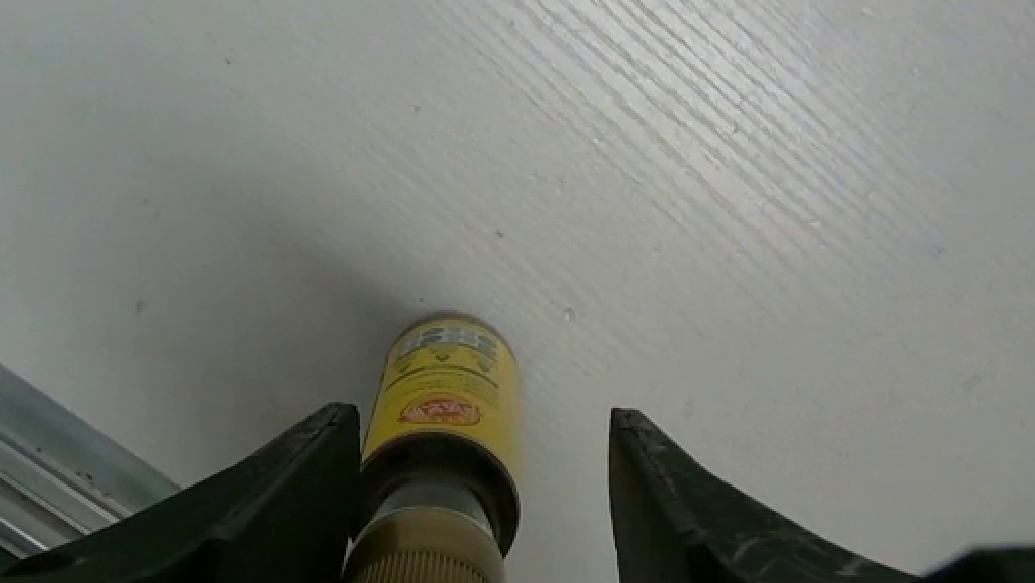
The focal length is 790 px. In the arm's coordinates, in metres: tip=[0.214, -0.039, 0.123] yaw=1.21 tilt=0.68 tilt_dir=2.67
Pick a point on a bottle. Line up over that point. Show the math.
Bottle: pixel (443, 427)
Going straight down, the gripper lands at: (468, 334)
Offset right in the image ≈ -0.008 m
Offset up in the image ≈ -0.006 m
Image right, in the arm's axes = (cos(yaw), sin(yaw)) = (cos(1.21), sin(1.21)) = (0.353, 0.936)
Image up, in the arm's axes = (-sin(yaw), cos(yaw)) = (-0.936, 0.353)
Move = offset right * image right + offset up * image up = -0.008 * (0.353, 0.936) + (-0.006) * (-0.936, 0.353) = (0.003, -0.010) m
Target = tip + move = (0.214, -0.039) + (0.003, -0.010) = (0.217, -0.049) m
Length of the move = sqrt(0.003^2 + (-0.010)^2) = 0.010 m
Lined up before moving (within 0.02 m)? 0.010 < 0.02, so yes
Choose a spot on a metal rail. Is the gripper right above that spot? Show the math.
Metal rail: pixel (3, 397)
Going straight down, the gripper lands at: (468, 334)
Offset right in the image ≈ -0.164 m
Offset up in the image ≈ -0.032 m
Image right, in the arm's axes = (cos(yaw), sin(yaw)) = (cos(1.21), sin(1.21)) = (0.353, 0.936)
Image up, in the arm's axes = (-sin(yaw), cos(yaw)) = (-0.936, 0.353)
Move = offset right * image right + offset up * image up = -0.164 * (0.353, 0.936) + (-0.032) * (-0.936, 0.353) = (-0.028, -0.165) m
Target = tip + move = (0.214, -0.039) + (-0.028, -0.165) = (0.186, -0.204) m
Length of the move = sqrt((-0.028)^2 + (-0.165)^2) = 0.167 m
Lined up (within 0.02 m)? 0.167 >= 0.02, so no
